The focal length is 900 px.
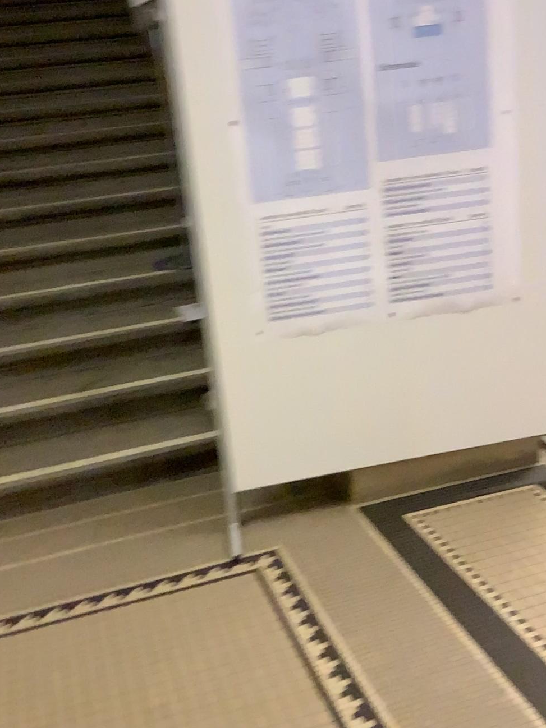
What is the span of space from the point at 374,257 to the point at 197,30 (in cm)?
89

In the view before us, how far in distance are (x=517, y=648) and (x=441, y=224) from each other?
1.31 metres

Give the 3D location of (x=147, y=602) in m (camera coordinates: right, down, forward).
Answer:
(-0.36, 0.69, 2.66)

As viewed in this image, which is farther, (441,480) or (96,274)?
(96,274)

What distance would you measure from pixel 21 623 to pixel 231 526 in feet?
2.33

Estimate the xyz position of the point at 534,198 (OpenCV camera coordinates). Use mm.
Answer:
(860, -544, 2922)

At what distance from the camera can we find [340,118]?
2711mm

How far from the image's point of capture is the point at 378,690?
2.18 meters

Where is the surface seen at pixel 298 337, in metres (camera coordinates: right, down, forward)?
(0.08, -0.09, 2.88)

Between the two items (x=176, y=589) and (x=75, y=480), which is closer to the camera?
(x=176, y=589)

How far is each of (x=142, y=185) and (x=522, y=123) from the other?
2.42 metres

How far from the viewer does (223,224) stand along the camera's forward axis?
8.92 ft

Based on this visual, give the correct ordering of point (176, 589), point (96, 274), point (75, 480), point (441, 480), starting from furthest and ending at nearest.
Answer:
point (96, 274) > point (75, 480) > point (441, 480) > point (176, 589)

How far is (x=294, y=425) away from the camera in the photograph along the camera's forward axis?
299 centimetres

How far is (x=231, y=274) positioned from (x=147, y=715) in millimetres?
1265

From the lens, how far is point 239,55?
8.56ft

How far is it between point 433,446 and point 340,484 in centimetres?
35

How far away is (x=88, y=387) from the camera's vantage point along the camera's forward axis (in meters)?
3.63

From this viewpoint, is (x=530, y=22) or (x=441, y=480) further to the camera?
(x=441, y=480)

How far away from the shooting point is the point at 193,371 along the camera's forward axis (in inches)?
144

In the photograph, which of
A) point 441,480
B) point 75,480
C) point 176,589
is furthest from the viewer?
point 75,480

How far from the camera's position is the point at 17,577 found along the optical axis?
9.40 feet

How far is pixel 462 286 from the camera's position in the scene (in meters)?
2.96
